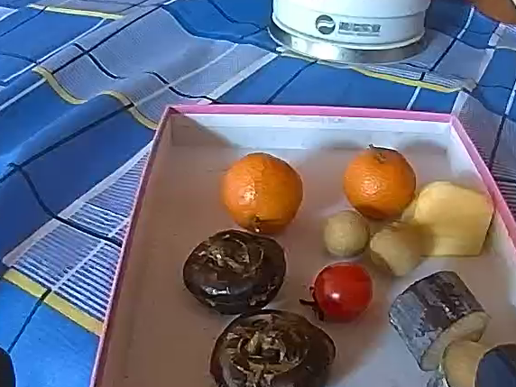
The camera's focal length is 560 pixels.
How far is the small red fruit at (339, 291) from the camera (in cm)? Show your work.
Physical span ≈ 2.7 cm
Edges: (319, 272), (362, 313)
Apparent span = √((362 - 319)² + (313 - 272)²) = 59 px
Distance from the camera = focal length × physical span / apparent span = 560 × 2.7 / 59 = 25.6 cm
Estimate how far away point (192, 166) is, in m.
0.342
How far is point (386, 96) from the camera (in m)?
0.426
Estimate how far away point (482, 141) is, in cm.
35.4
